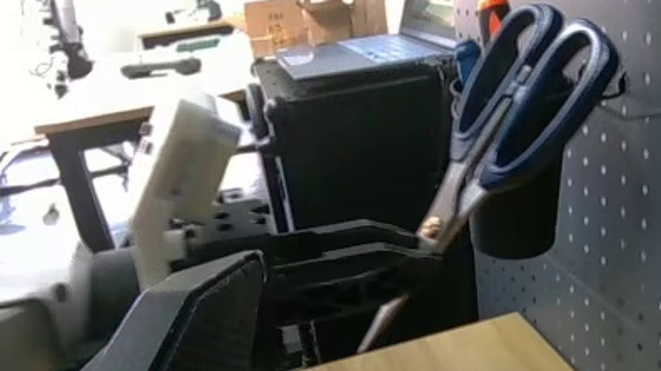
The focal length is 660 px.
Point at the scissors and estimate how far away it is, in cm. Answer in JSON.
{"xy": [509, 136], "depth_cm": 25.4}
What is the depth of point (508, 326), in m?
0.64
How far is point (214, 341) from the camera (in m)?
0.08
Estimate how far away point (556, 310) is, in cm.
56.9
